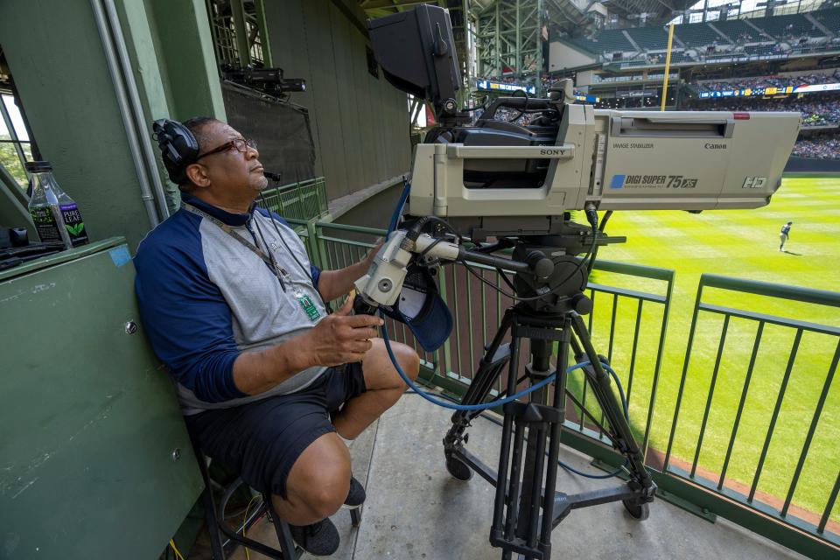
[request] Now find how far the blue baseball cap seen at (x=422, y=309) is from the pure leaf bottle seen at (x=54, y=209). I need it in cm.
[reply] 83.6 cm
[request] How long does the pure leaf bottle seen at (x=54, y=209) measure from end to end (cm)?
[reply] 21.0 cm
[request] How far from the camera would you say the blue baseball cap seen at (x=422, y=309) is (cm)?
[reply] 111.0 cm
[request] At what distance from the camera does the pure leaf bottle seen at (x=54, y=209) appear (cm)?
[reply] 102.6 cm
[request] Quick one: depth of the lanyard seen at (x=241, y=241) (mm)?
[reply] 1224 mm
